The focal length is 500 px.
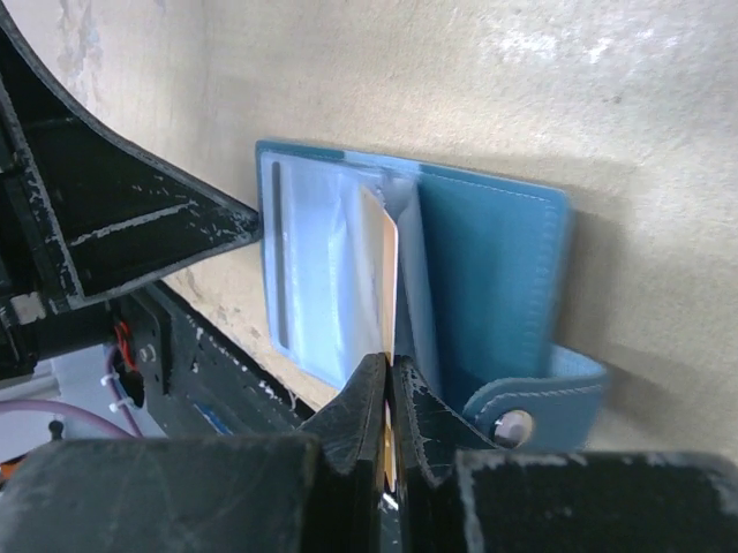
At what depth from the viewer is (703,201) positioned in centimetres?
11.1

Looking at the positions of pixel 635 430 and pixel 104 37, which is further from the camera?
pixel 104 37

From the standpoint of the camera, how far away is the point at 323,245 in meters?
0.198

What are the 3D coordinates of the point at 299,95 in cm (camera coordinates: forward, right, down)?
(20.7, -2.8, -7.4)

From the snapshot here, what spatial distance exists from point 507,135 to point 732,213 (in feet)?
0.201

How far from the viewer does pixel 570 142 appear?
13.1 centimetres

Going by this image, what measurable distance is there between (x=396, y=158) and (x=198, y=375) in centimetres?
23.7

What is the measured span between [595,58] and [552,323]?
0.072 metres

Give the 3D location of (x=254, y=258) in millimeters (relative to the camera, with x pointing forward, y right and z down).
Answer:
(263, -59, -9)

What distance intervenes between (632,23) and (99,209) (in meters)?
0.179

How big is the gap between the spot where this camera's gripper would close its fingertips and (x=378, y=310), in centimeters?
2.9

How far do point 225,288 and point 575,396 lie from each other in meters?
0.216

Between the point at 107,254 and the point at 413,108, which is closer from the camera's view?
the point at 413,108

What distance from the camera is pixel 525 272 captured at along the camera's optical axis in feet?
0.468

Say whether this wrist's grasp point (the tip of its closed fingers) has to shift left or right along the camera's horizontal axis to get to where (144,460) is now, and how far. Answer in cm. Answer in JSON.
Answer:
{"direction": "left", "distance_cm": 2.1}

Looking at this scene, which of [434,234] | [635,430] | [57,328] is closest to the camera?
[635,430]

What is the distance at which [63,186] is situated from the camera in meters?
0.178

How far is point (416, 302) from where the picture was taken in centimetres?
15.8

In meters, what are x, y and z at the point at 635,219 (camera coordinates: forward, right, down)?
(0.123, 0.068, -0.015)

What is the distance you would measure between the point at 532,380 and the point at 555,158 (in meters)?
0.061

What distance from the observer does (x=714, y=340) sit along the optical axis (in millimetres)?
116

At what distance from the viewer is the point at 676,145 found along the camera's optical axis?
0.370 ft

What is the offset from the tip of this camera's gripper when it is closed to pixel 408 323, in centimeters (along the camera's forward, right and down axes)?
(0.9, 0.6, -1.4)

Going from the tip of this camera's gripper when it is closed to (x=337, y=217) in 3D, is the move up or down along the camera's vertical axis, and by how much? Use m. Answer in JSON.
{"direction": "up", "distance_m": 0.050}

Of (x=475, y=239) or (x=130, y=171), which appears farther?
(x=130, y=171)

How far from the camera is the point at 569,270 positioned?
0.139 metres

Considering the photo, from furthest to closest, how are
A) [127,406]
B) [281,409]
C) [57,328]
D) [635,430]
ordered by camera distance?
[127,406] > [57,328] > [281,409] > [635,430]
